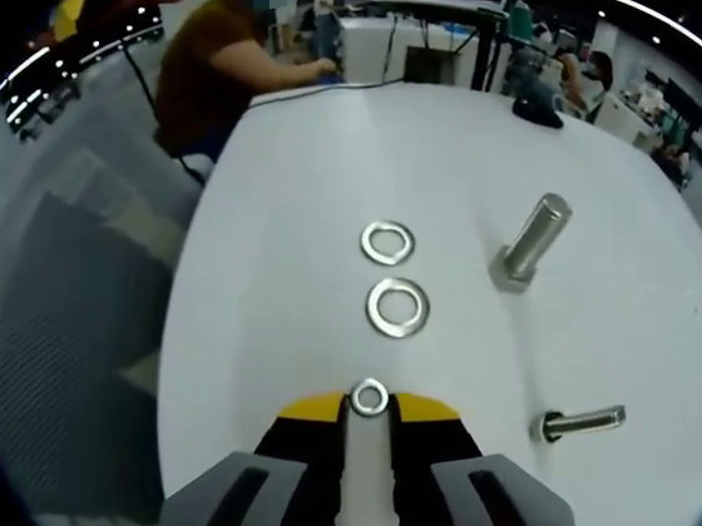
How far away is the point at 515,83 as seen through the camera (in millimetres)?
1355

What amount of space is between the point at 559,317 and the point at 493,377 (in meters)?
0.070

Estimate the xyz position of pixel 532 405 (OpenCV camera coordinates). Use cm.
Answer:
(10.1, 7.8, 10.7)

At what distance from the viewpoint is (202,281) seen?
0.537 feet

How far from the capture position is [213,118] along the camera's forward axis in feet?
1.625

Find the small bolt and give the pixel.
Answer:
(582, 421)

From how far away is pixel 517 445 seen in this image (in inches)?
3.77

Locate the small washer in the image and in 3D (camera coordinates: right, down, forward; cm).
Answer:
(369, 397), at (0.9, 6.7, 12.0)

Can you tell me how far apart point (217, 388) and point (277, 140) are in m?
0.247

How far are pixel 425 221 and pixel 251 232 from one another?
12.7 cm

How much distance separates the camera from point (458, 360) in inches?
5.04

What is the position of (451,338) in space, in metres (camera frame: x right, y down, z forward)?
(0.056, 0.041, 0.135)

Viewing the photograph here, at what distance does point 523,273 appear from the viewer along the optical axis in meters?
0.139

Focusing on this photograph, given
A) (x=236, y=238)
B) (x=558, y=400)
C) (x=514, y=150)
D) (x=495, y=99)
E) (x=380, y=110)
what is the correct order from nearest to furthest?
(x=558, y=400), (x=236, y=238), (x=514, y=150), (x=380, y=110), (x=495, y=99)

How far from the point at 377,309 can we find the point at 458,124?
0.269 metres

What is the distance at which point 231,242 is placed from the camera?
0.597ft

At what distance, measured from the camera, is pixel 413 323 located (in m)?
0.141

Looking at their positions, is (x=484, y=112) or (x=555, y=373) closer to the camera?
(x=555, y=373)

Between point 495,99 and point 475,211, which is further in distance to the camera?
point 495,99
